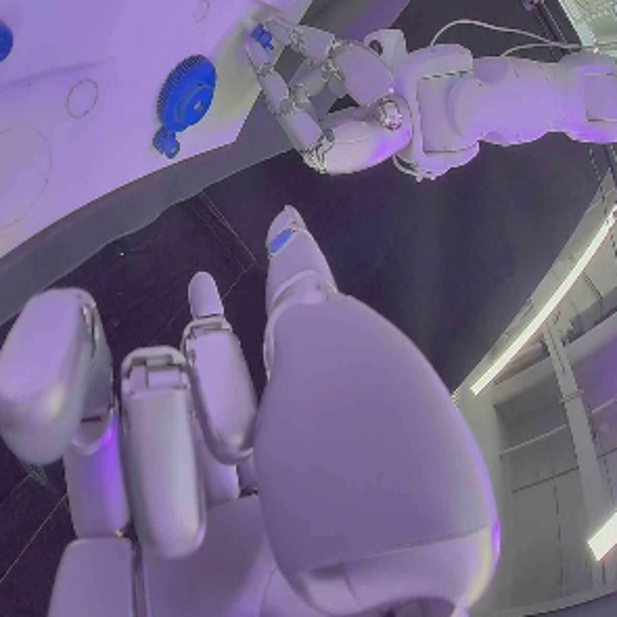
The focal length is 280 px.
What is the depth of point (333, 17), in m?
0.306
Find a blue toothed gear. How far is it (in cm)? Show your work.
Pixel: (187, 95)
Opposite edges: (159, 151), (206, 57)
Size in pixels = sqrt((206 - 159)**2 + (151 - 57)**2) = 105 px
Physical size ~ 7.8 cm
Depth = focal length * physical size / size in pixels = 280 * 7.8 / 105 = 20.8 cm
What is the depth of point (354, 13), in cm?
33.6
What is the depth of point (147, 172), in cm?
25.3
